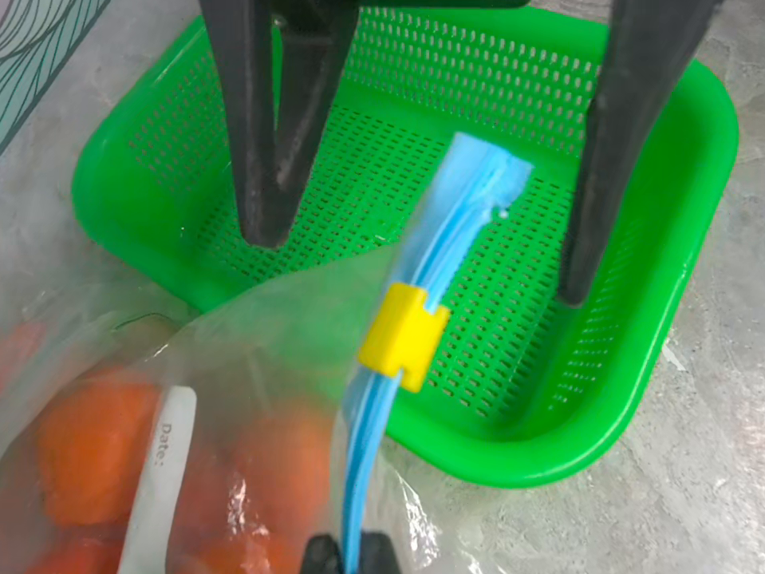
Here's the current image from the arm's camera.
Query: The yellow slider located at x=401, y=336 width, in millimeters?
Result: 11
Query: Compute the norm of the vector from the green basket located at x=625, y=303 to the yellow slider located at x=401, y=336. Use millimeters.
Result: 232
